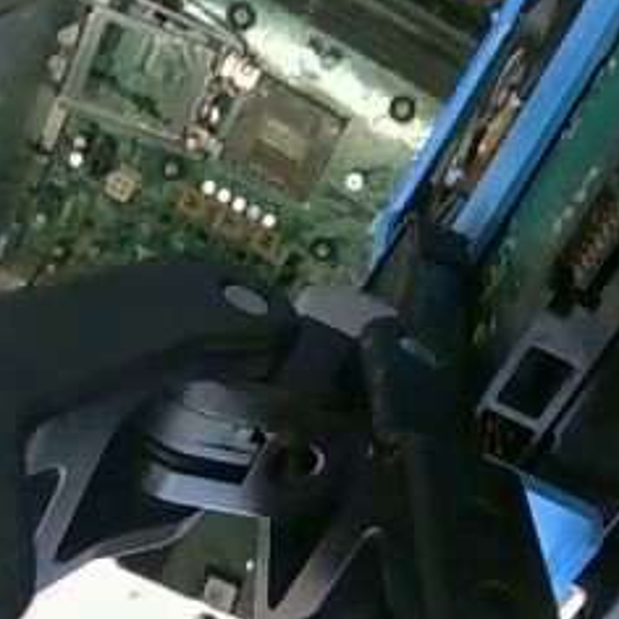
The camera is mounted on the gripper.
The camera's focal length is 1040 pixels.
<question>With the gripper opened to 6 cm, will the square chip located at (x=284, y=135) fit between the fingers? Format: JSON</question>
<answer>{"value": true}</answer>
